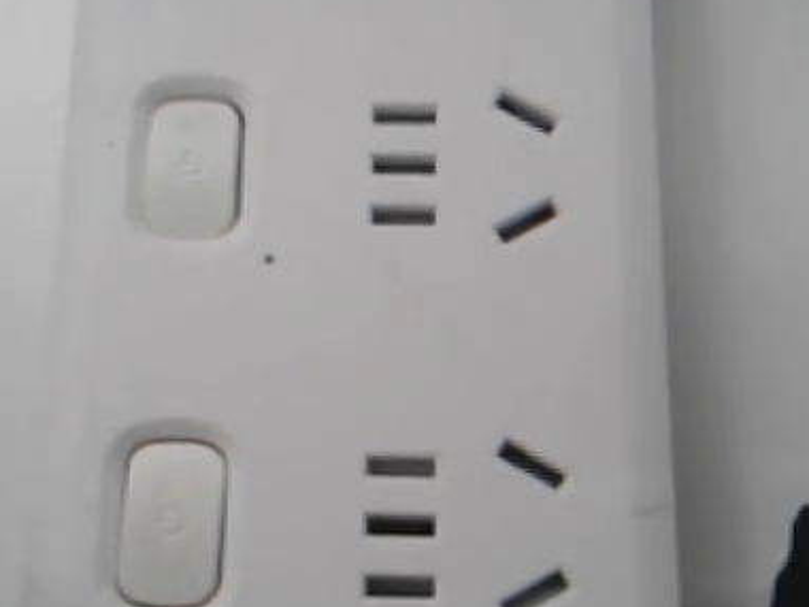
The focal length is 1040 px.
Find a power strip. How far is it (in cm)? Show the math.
Location: (352, 599)
Opposite edges: (54, 370), (665, 370)
Span in pixels = 665 - 54 = 611 px
True span ≈ 6.2 cm
Depth = focal length · true span / span in pixels = 1040 · 6.2 / 611 = 10.6 cm
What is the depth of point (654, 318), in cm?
10.9
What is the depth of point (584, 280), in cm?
10.7
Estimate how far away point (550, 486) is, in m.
0.102
